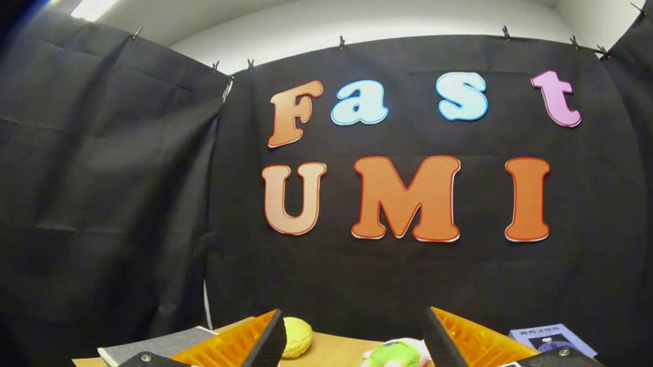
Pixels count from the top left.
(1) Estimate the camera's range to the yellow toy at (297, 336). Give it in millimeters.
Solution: 586 millimeters.
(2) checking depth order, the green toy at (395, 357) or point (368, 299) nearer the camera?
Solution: The green toy at (395, 357).
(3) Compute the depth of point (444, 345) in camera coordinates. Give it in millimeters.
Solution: 92 millimeters.
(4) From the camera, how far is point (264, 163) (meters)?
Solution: 1.129 meters.
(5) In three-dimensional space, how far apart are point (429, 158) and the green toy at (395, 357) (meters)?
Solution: 0.687 meters.
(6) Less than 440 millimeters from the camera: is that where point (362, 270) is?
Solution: No.
